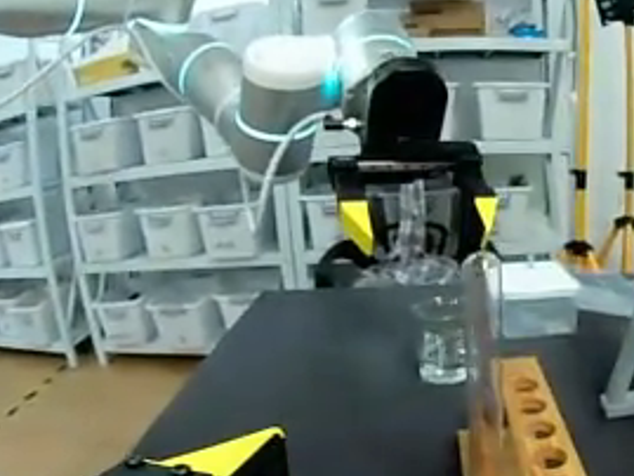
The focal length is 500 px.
how far away is the spot at pixel (x=246, y=36) from the spot at pixel (x=253, y=140)
(in meters)
Answer: Best guess: 1.61 m.
depth from camera for the spot at pixel (x=246, y=36)
(in meters)
Answer: The camera is 2.00 m from the spot at pixel (x=246, y=36).
Between the spot at pixel (x=276, y=415) and the spot at pixel (x=100, y=265), what's the distance, in meters?
Answer: Around 2.10 m, point to point.
At what distance from the camera does the spot at pixel (x=227, y=394) appear, in meters?
Answer: Roughly 0.55 m.
Of the spot at pixel (x=100, y=265) and the spot at pixel (x=128, y=182), which is a longer way from the camera?
Answer: The farther one is the spot at pixel (x=128, y=182).
